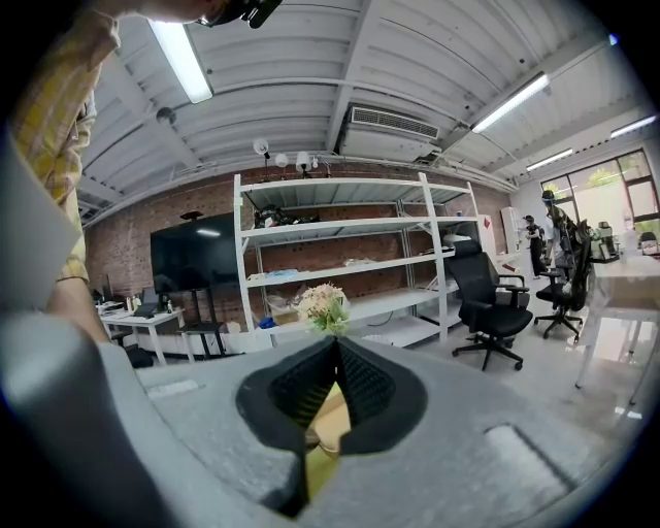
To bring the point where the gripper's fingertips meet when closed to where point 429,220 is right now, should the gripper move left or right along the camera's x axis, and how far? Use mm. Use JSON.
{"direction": "right", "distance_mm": 1138}

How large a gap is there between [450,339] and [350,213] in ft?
7.090

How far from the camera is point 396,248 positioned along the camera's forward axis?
2.289 metres

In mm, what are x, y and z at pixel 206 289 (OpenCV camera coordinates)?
(-1355, 309, 1413)

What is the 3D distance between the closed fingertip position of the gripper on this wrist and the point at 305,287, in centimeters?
146.3

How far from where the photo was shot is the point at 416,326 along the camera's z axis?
1.807 meters

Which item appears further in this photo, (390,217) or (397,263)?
(390,217)

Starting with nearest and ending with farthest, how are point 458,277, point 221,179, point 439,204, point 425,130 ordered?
point 458,277 < point 425,130 < point 221,179 < point 439,204

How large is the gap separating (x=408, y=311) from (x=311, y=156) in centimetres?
272.8

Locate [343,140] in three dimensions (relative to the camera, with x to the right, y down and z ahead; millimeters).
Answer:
(162, -1643, 1828)

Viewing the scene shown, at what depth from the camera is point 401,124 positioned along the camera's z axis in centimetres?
152.9

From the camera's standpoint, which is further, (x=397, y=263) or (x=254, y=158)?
(x=254, y=158)

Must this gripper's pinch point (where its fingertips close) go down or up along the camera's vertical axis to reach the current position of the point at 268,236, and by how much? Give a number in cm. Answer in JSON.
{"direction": "up", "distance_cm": 28.8}

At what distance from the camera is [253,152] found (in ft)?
6.756

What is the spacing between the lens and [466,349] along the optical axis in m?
1.162

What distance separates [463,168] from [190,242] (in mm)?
4538

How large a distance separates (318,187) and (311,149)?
1326 millimetres

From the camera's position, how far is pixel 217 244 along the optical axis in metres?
1.409

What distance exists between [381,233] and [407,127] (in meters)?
1.537

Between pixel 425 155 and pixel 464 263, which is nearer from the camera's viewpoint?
pixel 464 263

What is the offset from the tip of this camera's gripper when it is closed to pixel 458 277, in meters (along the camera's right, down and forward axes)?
(1.251, 0.116, 1.184)

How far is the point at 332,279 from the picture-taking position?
210.9cm

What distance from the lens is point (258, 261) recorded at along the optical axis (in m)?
1.905

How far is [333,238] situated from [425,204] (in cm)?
176.2

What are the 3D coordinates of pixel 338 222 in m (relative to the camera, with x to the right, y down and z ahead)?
(0.063, -0.363, 1.441)

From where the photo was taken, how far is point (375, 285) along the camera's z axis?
220.7 cm

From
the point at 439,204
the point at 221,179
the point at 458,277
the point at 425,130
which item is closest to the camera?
the point at 458,277
